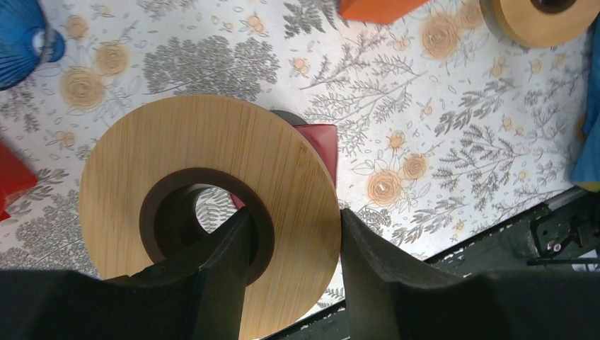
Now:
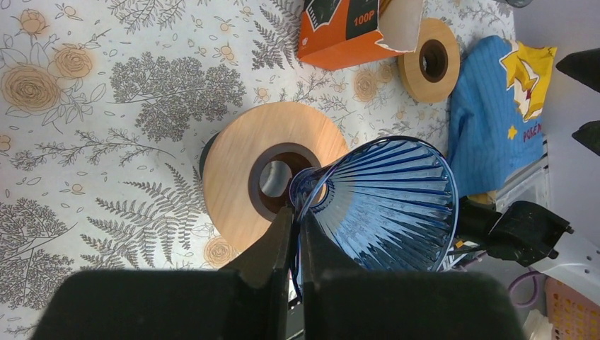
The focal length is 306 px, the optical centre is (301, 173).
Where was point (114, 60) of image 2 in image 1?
[145, 51]
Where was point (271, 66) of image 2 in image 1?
[308, 31]
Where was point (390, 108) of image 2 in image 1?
[482, 62]
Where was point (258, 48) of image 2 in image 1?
[291, 12]
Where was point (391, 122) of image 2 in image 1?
[483, 82]
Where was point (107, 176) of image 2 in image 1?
hidden
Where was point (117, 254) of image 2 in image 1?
hidden
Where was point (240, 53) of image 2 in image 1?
[270, 21]
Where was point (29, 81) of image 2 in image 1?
[80, 82]
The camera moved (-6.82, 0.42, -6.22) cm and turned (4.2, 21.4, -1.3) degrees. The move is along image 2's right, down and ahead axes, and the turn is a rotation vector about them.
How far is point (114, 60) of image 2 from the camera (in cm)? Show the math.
In image 1: (145, 51)
Lens distortion: small
With the camera's turn undone = (145, 51) rotated by (-4.2, -21.4, 1.3) degrees = (-30, 35)
Shift in x = -30 - 114 = -144 px
Pixels from centre = -30 - 301 = -331 px
Depth = (focal length × move right - pixels from centre × move ahead) / shift = (306 × (-6.82) - (-331) × (-6.22)) / (-144) = (-2086.92 - 2058.82) / (-144) = -4145.74 / (-144) = 28.8 cm
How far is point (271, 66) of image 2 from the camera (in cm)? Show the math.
In image 1: (308, 31)
Lens distortion: small
With the camera's turn undone = (308, 31) rotated by (-4.2, -21.4, 1.3) degrees = (194, 49)
Shift in x = 194 - 271 = -77 px
Pixels from centre = 194 - 301 = -107 px
Depth = (focal length × move right - pixels from centre × move ahead) / shift = (306 × (-6.82) - (-107) × (-6.22)) / (-77) = (-2086.92 - 665.54) / (-77) = -2752.46 / (-77) = 35.7 cm
